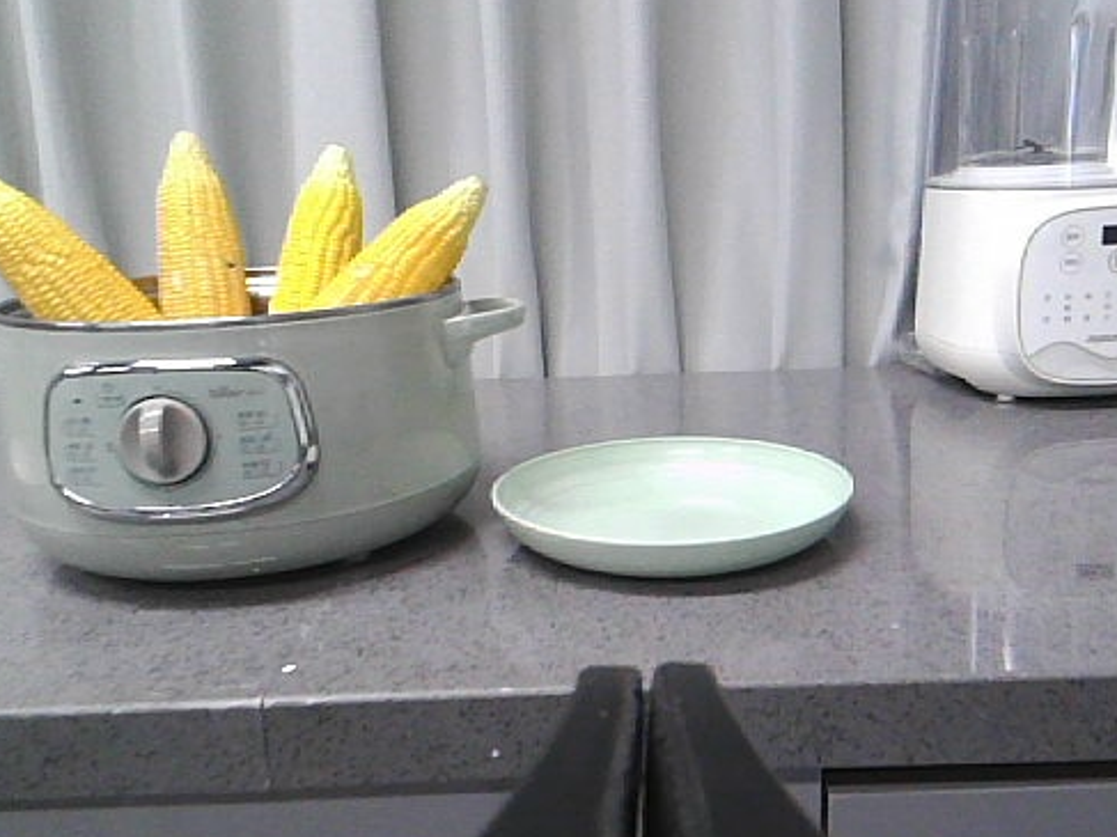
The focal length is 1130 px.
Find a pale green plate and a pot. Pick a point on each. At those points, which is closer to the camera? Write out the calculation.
Pale green plate: at (673, 505), depth ≈ 3.5 cm
Pot: at (219, 448), depth ≈ 53.0 cm
Depths: 3.5 < 53.0
Closer to the camera: pale green plate
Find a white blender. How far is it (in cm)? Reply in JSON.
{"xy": [1065, 246], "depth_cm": 84.3}
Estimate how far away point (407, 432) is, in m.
0.574
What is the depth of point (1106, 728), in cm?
46.9
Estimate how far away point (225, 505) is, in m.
0.534
